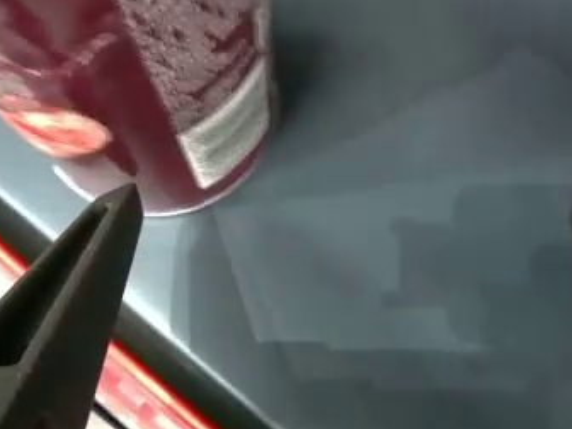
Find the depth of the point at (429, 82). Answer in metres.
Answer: 0.160 m
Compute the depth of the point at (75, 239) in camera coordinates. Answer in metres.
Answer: 0.100 m
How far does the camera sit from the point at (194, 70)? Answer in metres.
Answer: 0.097 m
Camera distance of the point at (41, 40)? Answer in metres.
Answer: 0.078 m
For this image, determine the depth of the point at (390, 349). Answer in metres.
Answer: 0.140 m
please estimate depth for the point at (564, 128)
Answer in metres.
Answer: 0.158 m
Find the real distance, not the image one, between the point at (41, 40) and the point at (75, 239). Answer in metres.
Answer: 0.036 m
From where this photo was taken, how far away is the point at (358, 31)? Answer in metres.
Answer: 0.164 m
